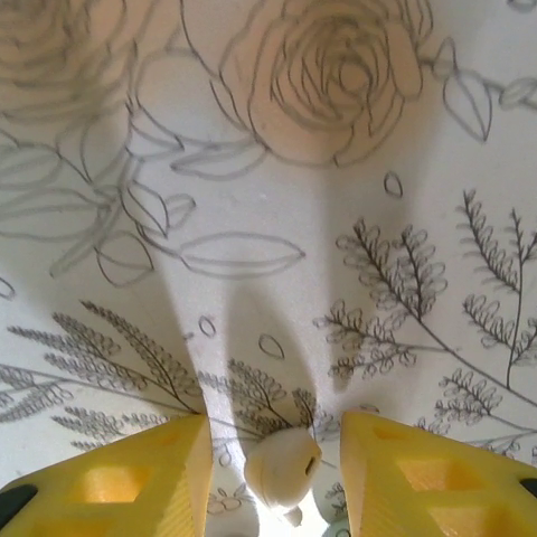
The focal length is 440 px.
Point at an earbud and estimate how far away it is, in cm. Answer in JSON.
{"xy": [282, 464], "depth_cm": 8.8}
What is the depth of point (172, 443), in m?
0.08
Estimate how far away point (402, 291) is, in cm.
8.1
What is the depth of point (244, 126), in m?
0.06
